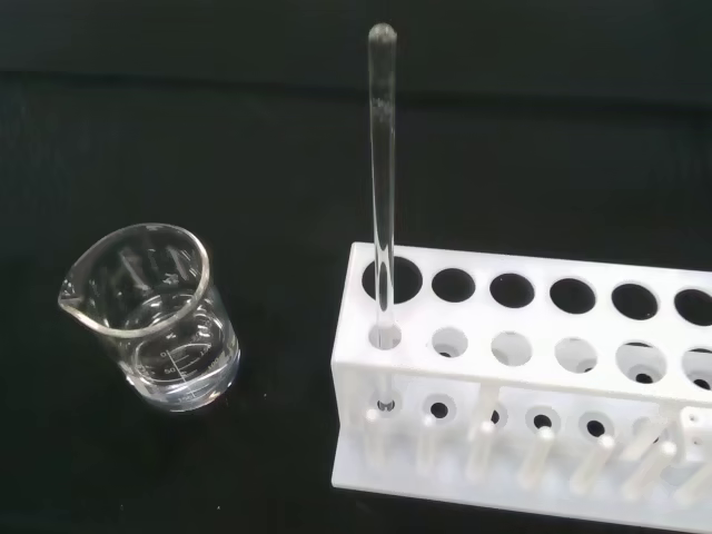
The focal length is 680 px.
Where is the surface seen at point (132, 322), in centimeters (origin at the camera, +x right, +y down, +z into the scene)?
(-12.7, 3.0, 38.2)

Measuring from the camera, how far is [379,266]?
0.946 ft

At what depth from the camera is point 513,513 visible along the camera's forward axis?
357 millimetres

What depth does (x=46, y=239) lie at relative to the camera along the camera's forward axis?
0.47 metres

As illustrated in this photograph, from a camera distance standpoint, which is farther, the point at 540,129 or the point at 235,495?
the point at 540,129

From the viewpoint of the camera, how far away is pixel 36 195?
495 millimetres

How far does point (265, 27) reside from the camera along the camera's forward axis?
60.1cm

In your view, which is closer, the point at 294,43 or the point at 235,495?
the point at 235,495

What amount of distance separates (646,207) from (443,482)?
0.802ft

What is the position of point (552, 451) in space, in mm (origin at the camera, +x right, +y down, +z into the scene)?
(104, 99, 369)

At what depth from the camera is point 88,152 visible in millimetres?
519

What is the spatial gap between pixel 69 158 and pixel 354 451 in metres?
0.32

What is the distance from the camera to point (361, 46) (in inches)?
22.91

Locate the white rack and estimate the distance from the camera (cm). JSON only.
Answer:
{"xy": [523, 379], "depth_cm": 30.2}

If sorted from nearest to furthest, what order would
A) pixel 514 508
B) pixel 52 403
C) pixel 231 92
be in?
pixel 514 508 → pixel 52 403 → pixel 231 92

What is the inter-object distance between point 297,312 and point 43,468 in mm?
167

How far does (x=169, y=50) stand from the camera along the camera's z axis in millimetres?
586

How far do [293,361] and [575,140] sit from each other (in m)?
0.27
